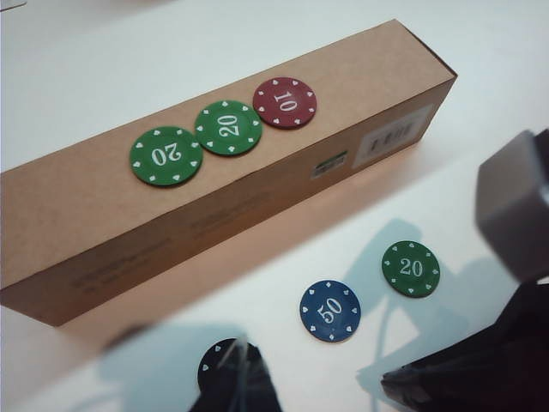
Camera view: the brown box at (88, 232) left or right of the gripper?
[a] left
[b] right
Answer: [a] left
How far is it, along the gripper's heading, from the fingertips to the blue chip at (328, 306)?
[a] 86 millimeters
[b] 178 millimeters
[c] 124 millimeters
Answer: [c] 124 millimeters
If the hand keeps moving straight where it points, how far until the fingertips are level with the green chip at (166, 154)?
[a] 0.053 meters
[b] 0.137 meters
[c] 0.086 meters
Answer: [b] 0.137 meters
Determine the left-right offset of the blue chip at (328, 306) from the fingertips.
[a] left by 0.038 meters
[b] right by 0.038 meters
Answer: [b] right by 0.038 meters
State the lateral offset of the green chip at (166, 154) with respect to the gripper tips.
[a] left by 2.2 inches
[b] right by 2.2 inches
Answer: [a] left by 2.2 inches
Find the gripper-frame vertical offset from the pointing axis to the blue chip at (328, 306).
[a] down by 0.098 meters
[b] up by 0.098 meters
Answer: [a] down by 0.098 meters
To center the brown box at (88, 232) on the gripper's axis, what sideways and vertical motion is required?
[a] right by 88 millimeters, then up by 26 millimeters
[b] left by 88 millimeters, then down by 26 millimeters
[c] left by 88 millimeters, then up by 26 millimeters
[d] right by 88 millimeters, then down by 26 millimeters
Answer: [b] left by 88 millimeters, then down by 26 millimeters
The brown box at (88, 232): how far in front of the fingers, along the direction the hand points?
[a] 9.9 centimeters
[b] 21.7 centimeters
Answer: [a] 9.9 centimeters
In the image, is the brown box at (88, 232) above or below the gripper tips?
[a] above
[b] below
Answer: [a] above
